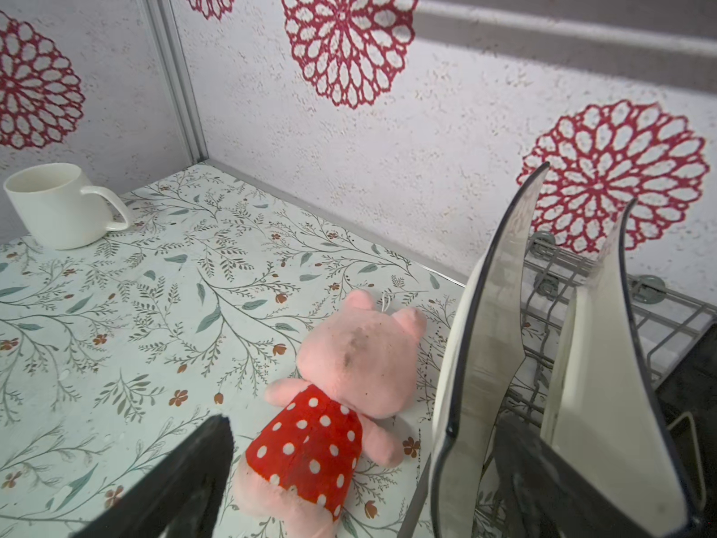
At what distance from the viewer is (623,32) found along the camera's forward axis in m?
0.27

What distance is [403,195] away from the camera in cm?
48.7

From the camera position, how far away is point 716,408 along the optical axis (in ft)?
0.55

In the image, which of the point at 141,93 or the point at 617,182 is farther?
the point at 141,93

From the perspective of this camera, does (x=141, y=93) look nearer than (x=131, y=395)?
No

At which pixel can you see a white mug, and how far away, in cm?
(58,205), 40.7 cm

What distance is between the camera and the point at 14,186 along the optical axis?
1.340ft

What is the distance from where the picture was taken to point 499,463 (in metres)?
0.09

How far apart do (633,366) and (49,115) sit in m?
0.76

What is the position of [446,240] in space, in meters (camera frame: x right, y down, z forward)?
(0.144, -0.044, 0.489)

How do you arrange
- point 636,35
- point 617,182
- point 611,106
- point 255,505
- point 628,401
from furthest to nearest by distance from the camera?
point 617,182, point 611,106, point 636,35, point 255,505, point 628,401

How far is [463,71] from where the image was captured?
0.35 metres

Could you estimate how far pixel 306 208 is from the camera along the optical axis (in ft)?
1.86

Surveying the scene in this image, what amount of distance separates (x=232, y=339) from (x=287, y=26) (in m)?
0.42

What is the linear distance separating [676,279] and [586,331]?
31.7 centimetres

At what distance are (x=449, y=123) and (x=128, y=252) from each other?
489 mm

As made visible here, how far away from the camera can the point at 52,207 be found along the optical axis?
0.40 m

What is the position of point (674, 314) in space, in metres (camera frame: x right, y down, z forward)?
(0.378, 0.051, 0.353)
